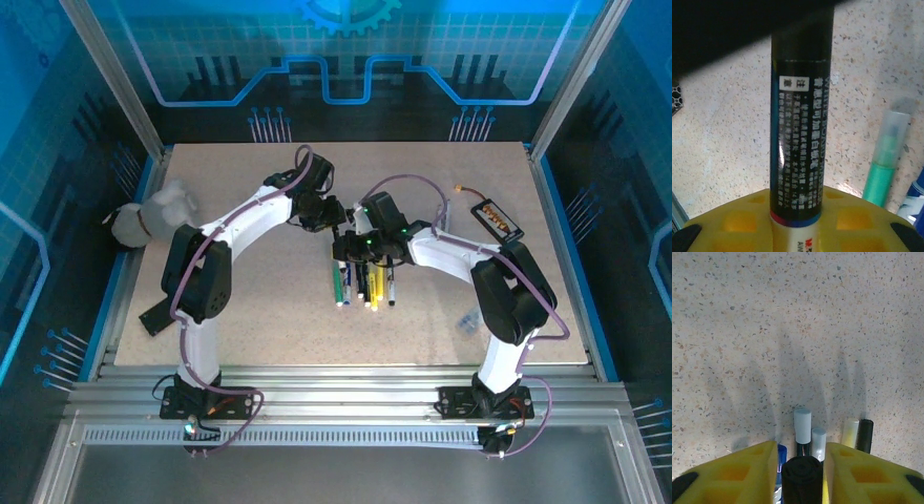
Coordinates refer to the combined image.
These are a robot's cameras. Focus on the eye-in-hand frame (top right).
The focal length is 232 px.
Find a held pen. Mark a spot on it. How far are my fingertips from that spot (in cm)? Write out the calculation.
Where the fingertips would meet: at (794, 198), depth ≈ 9.3 cm
Held pen: at (800, 116), depth ≈ 5.8 cm
Ahead = object depth - fingertip depth = 5.8 - 9.3 = -3.5 cm
Right of the fingertips ≈ 0.1 cm
Down from the fingertips ≈ -3.4 cm
Distance = √(ahead² + right² + down²) = √((-3.5)² + 0.1² + (-3.4)²) = 4.9 cm
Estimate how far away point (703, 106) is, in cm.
33.4
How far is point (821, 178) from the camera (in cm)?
6.5
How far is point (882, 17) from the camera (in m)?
0.16
